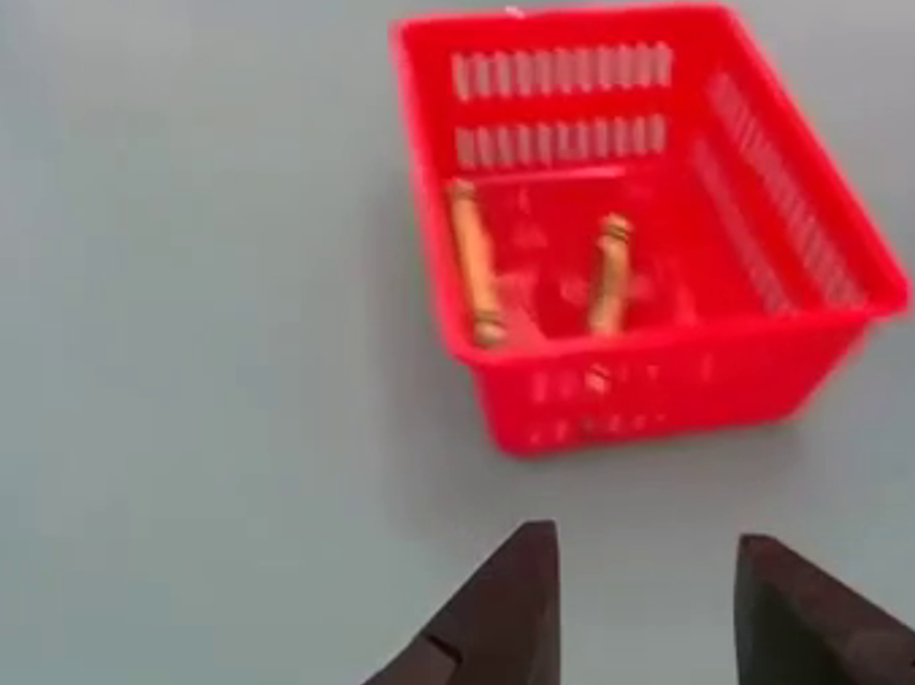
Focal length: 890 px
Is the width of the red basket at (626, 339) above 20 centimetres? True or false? false
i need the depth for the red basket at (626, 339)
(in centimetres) Roughly 19.9 centimetres.
